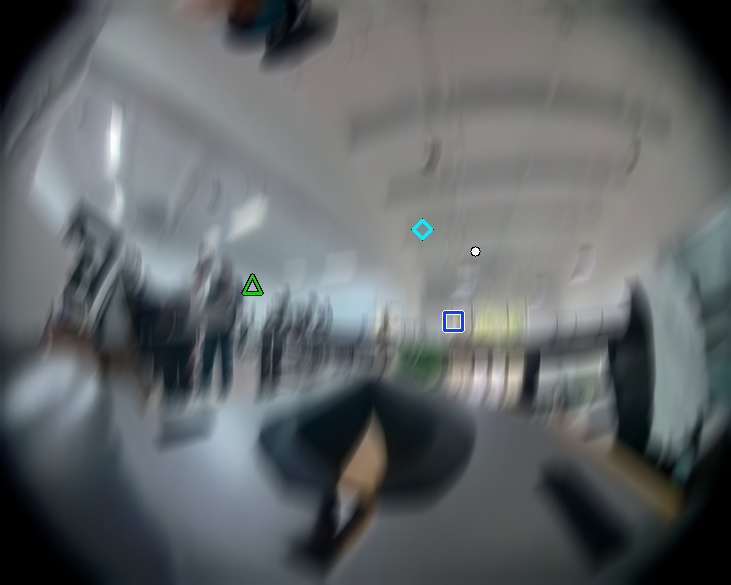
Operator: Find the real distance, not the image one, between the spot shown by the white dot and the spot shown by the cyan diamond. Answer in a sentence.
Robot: The spot shown by the white dot and the spot shown by the cyan diamond are 1.88 metres apart.
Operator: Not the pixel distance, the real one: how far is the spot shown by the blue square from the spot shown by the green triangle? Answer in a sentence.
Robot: The real-world distance between the spot shown by the blue square and the spot shown by the green triangle is approximately 6.61 metres.
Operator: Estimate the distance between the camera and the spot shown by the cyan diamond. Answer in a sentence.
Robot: Measured from the camera, the spot shown by the cyan diamond is 4.20 metres away.
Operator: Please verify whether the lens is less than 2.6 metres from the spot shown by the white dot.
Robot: No.
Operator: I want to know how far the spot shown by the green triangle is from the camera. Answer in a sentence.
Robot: The image puts the spot shown by the green triangle at a depth of 5.13 metres.
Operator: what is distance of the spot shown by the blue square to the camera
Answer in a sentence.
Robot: From the viewpoint of this photo, the spot shown by the blue square is 5.37 metres away.
